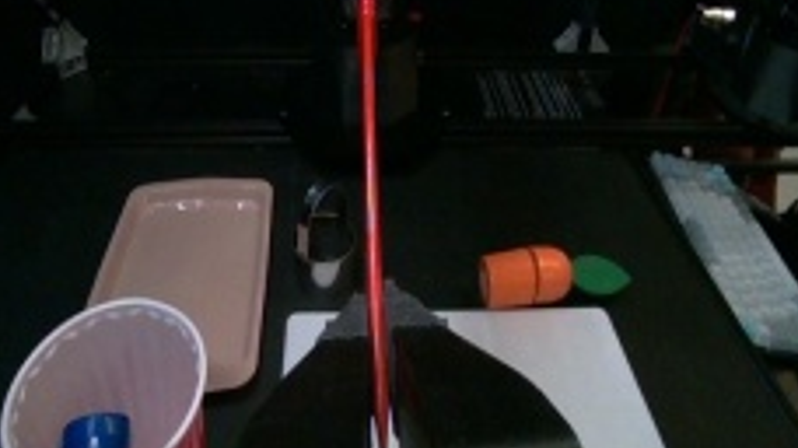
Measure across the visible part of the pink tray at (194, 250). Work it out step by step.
Actual span ≈ 14.9 cm
Edges: (98, 270), (265, 288)
Span in the image = sqrt((265 - 98)^2 + (288 - 270)^2) = 168 px
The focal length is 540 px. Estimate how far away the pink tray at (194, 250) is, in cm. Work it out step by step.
Distance from the camera = focal length * actual span / span in the image = 540 * 14.9 / 168 = 47.9 cm
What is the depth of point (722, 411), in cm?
38.4
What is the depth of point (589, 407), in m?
0.39
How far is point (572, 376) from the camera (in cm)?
40.6
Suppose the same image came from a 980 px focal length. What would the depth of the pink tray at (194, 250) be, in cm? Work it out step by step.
Distance from the camera = focal length * actual span / span in the image = 980 * 14.9 / 168 = 86.9 cm
